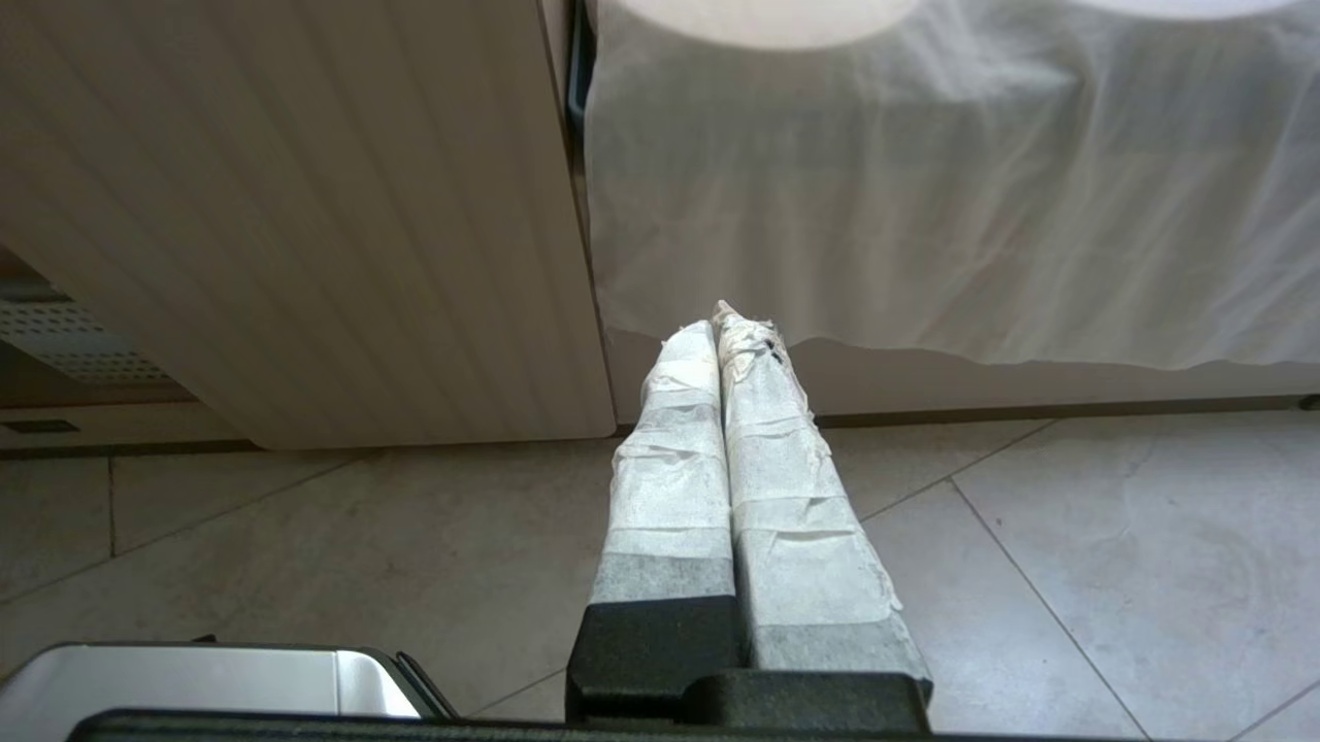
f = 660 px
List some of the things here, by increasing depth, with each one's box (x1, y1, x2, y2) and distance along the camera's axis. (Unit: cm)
- white cloth: [586, 0, 1320, 369]; 45.1 cm
- white cabinet: [0, 0, 615, 448]; 45.5 cm

